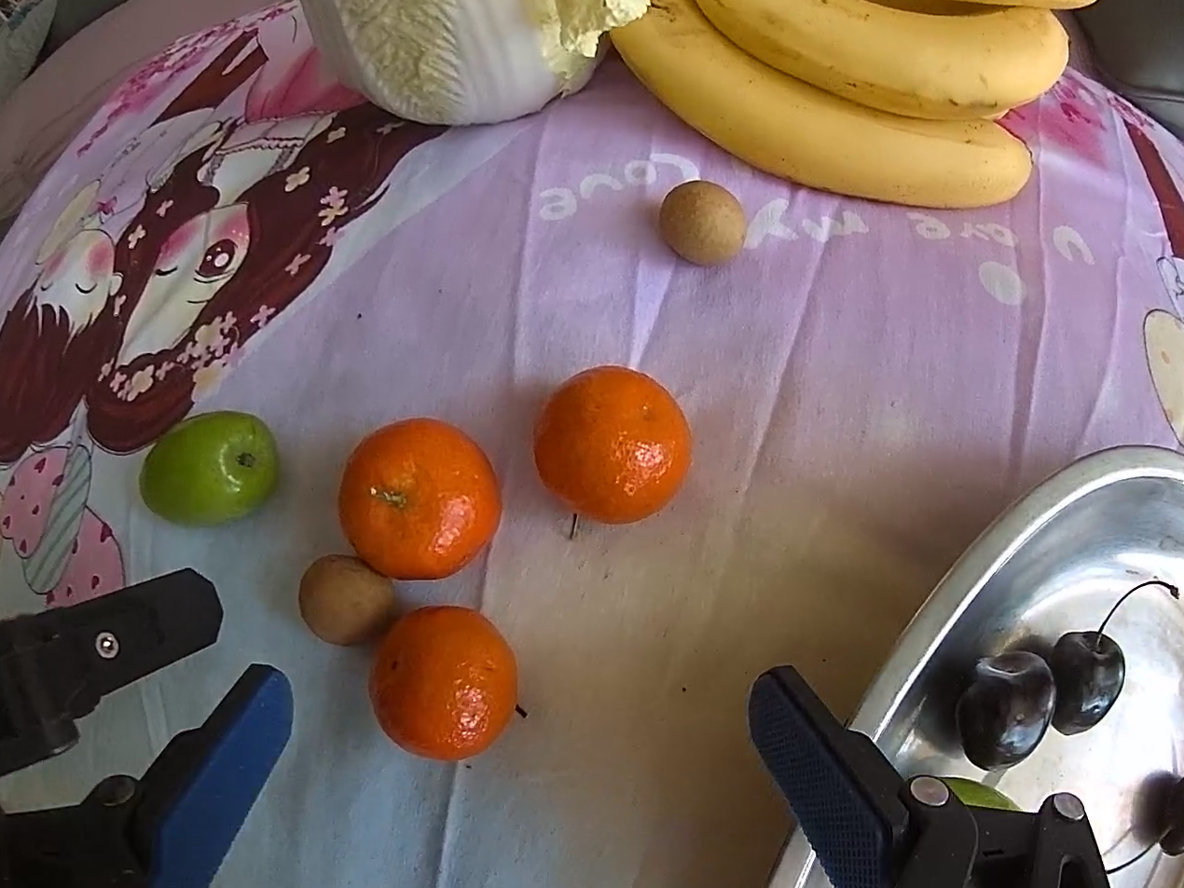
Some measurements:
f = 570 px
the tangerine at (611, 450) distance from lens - 12.1 centimetres
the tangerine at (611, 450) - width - 3.5 centimetres
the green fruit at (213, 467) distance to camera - 15.1 centimetres
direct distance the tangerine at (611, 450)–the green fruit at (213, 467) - 11.3 centimetres
